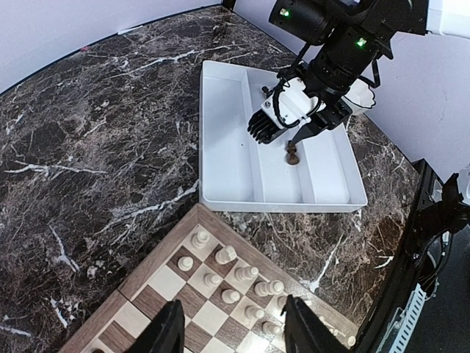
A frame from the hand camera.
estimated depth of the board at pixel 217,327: 24 cm
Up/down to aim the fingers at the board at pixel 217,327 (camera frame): down
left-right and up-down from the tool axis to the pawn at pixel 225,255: 1 cm left, 9 cm down
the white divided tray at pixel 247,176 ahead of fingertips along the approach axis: 27 cm
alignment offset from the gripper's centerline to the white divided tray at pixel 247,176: 2 cm right, 6 cm down
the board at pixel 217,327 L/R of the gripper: left
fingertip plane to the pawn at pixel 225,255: 14 cm
